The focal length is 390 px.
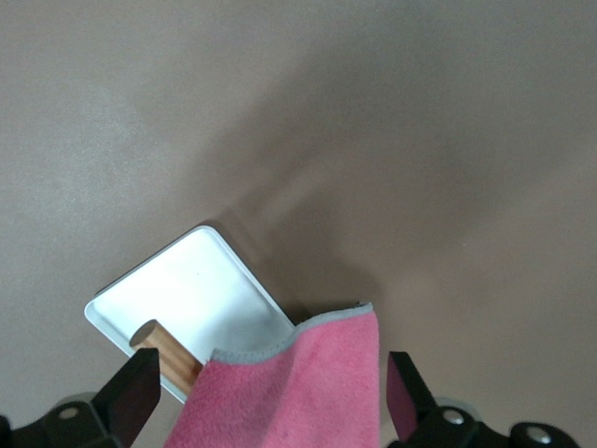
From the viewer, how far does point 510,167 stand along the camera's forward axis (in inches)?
10.99

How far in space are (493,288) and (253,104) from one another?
0.790 ft

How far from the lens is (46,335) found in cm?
26.7

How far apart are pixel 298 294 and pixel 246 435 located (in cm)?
12.7

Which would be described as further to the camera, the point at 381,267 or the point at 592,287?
the point at 592,287

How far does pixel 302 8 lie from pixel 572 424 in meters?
0.471

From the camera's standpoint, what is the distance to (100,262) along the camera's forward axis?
0.835 ft

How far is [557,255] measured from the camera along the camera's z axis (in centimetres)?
31.5

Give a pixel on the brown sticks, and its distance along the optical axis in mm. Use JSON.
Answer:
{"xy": [167, 351], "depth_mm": 165}

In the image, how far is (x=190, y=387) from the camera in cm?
17.2

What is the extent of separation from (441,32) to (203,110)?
15.4 cm

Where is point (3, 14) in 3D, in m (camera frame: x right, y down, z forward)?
(-0.152, -0.108, 0.200)

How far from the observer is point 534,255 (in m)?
0.311

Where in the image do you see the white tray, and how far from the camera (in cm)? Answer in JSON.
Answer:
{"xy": [191, 294], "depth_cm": 26.9}

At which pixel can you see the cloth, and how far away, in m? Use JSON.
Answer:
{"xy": [296, 393], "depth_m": 0.211}

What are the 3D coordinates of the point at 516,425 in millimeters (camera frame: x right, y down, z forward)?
(58, 53, 101)

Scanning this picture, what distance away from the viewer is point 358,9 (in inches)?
8.90

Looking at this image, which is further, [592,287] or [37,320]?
[592,287]

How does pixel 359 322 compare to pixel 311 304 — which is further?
pixel 311 304

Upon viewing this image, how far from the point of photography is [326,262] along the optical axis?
0.283 meters
